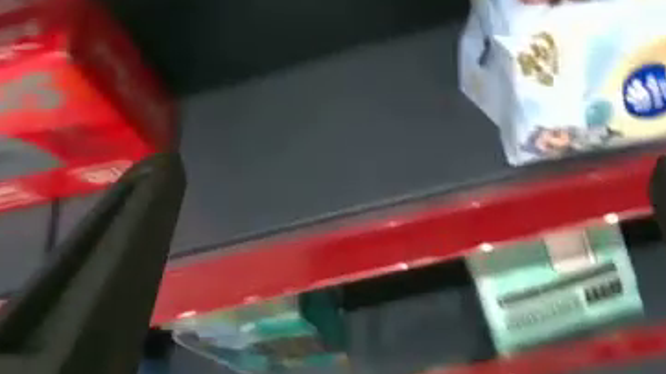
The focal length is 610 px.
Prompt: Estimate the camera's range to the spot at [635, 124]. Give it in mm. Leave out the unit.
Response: 314

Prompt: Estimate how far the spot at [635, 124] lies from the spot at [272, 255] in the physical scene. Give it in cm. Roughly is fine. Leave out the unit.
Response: 23

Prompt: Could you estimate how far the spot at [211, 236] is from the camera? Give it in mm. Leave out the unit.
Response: 416

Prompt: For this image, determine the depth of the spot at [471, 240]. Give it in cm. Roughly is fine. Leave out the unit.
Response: 38

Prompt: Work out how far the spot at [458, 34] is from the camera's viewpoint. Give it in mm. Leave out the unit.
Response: 441

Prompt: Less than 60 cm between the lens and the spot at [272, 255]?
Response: yes

